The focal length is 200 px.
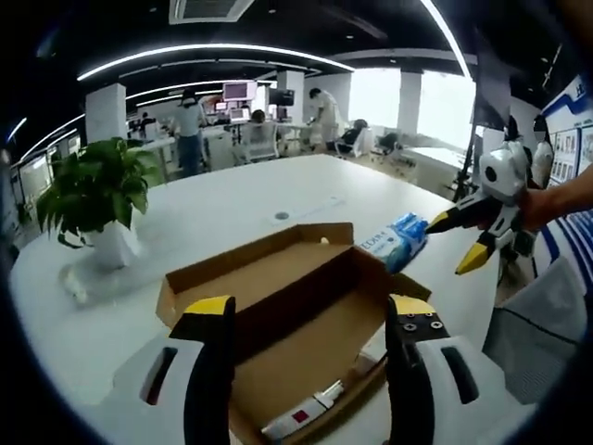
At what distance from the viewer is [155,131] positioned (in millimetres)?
3522

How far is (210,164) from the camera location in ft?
9.117

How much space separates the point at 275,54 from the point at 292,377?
5902mm

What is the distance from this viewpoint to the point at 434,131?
12.263 feet

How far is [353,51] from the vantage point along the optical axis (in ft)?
11.787

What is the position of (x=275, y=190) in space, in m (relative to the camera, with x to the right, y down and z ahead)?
(-0.109, -0.093, 0.722)

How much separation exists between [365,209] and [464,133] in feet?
15.501

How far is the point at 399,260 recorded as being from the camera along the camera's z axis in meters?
0.364

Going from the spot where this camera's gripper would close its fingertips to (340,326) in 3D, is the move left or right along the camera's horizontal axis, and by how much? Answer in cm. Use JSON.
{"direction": "right", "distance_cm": 5.8}

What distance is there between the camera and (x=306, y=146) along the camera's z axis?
12.936 ft

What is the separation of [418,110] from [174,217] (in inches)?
211.27

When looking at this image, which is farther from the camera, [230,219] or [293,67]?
[293,67]

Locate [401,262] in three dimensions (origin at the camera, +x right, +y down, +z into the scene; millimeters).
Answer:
(205, 100, 374)

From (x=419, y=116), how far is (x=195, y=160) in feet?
16.309

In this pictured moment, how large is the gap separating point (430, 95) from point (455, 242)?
16.445 feet

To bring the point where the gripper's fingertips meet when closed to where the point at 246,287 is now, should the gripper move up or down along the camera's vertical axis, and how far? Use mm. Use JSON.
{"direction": "down", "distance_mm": 53}

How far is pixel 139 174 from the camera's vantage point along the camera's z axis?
1.103 feet

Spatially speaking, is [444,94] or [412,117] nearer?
[444,94]

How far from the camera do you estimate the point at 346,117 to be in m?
5.500

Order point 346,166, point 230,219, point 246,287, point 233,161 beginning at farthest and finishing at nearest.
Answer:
point 233,161 → point 346,166 → point 230,219 → point 246,287

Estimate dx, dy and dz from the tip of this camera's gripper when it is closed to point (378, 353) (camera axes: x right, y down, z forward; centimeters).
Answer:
(8.8, 11.0, 5.2)

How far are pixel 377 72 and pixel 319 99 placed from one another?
2888mm

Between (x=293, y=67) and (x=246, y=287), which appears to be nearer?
(x=246, y=287)

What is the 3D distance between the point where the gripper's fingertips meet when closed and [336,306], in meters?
0.215

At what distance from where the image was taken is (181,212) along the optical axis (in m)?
0.551

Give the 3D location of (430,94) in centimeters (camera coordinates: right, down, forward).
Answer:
(309.4, -299.2, 342.3)

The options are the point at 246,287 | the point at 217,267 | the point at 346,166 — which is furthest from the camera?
the point at 346,166
